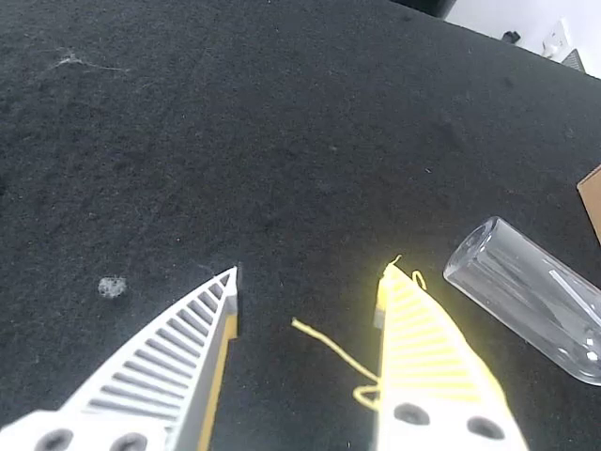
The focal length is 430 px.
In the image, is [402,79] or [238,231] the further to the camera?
[402,79]

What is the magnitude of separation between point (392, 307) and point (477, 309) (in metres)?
0.138

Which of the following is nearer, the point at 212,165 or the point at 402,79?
the point at 212,165

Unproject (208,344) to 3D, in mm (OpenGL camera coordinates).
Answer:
(-18, -29, -98)

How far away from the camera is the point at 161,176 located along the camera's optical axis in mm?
227

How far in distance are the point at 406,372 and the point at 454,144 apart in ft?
0.793

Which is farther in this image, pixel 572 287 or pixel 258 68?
pixel 258 68

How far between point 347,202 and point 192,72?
132 mm

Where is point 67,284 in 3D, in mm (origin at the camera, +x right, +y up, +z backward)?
(-96, -28, -187)

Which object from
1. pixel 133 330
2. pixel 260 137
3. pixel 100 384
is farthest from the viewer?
pixel 260 137

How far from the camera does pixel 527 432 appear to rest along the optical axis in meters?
0.199

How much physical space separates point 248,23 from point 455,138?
17.5 cm

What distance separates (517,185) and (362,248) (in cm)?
13.5

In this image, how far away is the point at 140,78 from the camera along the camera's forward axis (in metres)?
0.265

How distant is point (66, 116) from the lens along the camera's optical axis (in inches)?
9.27

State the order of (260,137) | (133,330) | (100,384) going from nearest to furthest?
(100,384), (133,330), (260,137)

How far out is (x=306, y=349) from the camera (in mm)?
196

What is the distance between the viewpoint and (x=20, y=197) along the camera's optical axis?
203mm

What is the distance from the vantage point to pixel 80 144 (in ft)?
0.744

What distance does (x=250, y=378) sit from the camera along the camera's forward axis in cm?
18.5

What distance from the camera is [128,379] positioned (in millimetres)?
86

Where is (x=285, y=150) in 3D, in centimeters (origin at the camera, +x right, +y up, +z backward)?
(-0.2, 4.1, -25.7)

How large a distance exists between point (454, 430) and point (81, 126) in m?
0.231
